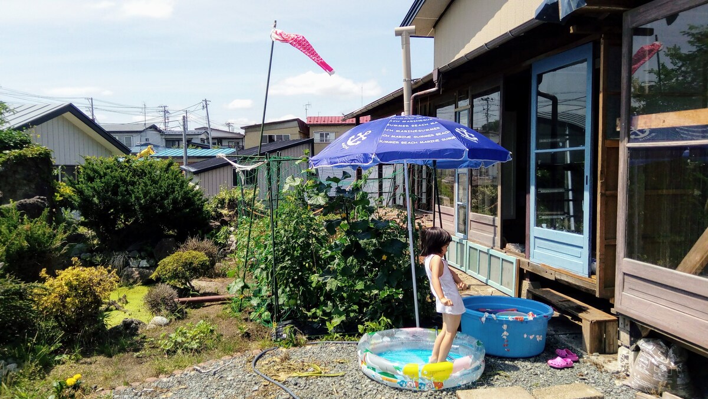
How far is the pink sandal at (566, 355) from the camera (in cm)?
439.1
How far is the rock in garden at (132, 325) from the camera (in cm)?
596.5
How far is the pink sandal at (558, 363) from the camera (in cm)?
420.3
